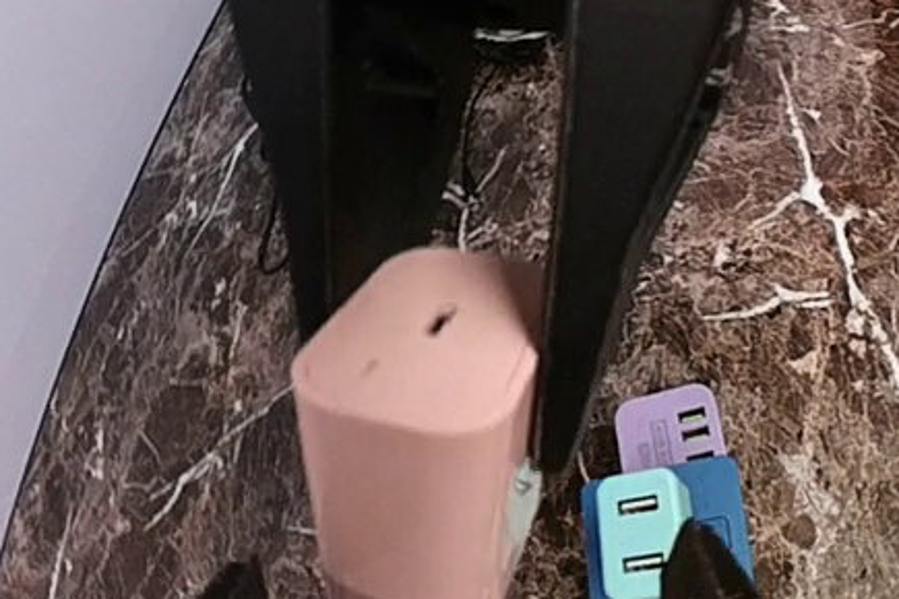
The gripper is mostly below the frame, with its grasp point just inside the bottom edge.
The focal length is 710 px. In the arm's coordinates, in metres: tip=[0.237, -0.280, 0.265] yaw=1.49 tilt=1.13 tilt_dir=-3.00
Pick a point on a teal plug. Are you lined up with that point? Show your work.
Teal plug: at (641, 505)
Where the gripper would land if lowered straight down: (423, 593)
Gap right in the picture ≈ 0.017 m
Gap up in the picture ≈ 0.036 m
Picture right, in the arm's axes = (cos(yaw), sin(yaw)) = (cos(1.49), sin(1.49)) = (0.081, 0.997)
Picture up, in the arm's axes = (-sin(yaw), cos(yaw)) = (-0.997, 0.081)
Move = gap right * picture right + gap up * picture up = 0.017 * (0.081, 0.997) + 0.036 * (-0.997, 0.081) = (-0.035, 0.020) m
New position = tip + move = (0.237, -0.280) + (-0.035, 0.020) = (0.202, -0.260) m
Distance to move = sqrt((-0.035)^2 + 0.020^2) = 0.040 m
Lined up (within 0.02 m)? 0.040 >= 0.02, so no
